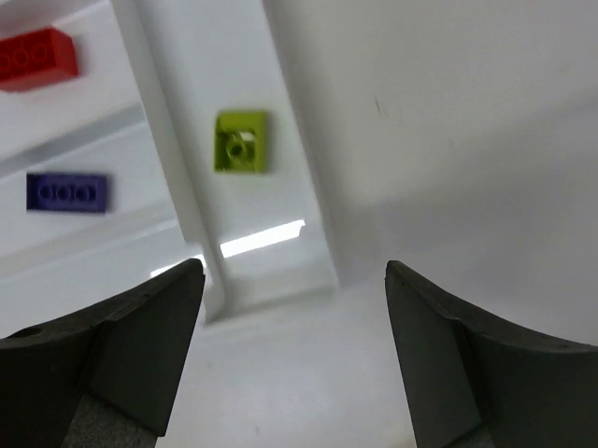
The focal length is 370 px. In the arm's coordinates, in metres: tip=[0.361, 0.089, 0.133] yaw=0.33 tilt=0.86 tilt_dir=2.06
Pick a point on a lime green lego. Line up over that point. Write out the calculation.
Lime green lego: pixel (239, 147)
Going straight down, the gripper lands at: (329, 244)
Gap right in the picture ≈ -0.059 m
Gap up in the picture ≈ 0.068 m
Picture right, in the arm's axes = (cos(yaw), sin(yaw)) = (cos(0.33), sin(0.33)) = (0.946, 0.324)
Picture up, in the arm's axes = (-sin(yaw), cos(yaw)) = (-0.324, 0.946)
Move = gap right * picture right + gap up * picture up = -0.059 * (0.946, 0.324) + 0.068 * (-0.324, 0.946) = (-0.078, 0.045) m
Target = tip + move = (0.361, 0.089) + (-0.078, 0.045) = (0.283, 0.134) m
Distance to move = sqrt((-0.078)^2 + 0.045^2) = 0.090 m
Lined up before moving (within 0.02 m)? 0.090 >= 0.02, so no
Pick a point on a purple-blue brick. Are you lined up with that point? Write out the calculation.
Purple-blue brick: pixel (52, 191)
Going straight down, the gripper lands at: (329, 244)
Gap right in the picture ≈ -0.213 m
Gap up in the picture ≈ 0.038 m
Picture right, in the arm's axes = (cos(yaw), sin(yaw)) = (cos(0.33), sin(0.33)) = (0.946, 0.324)
Picture up, in the arm's axes = (-sin(yaw), cos(yaw)) = (-0.324, 0.946)
Move = gap right * picture right + gap up * picture up = -0.213 * (0.946, 0.324) + 0.038 * (-0.324, 0.946) = (-0.214, -0.033) m
Target = tip + move = (0.361, 0.089) + (-0.214, -0.033) = (0.147, 0.056) m
Distance to move = sqrt((-0.214)^2 + (-0.033)^2) = 0.217 m
Lined up (within 0.02 m)? 0.217 >= 0.02, so no
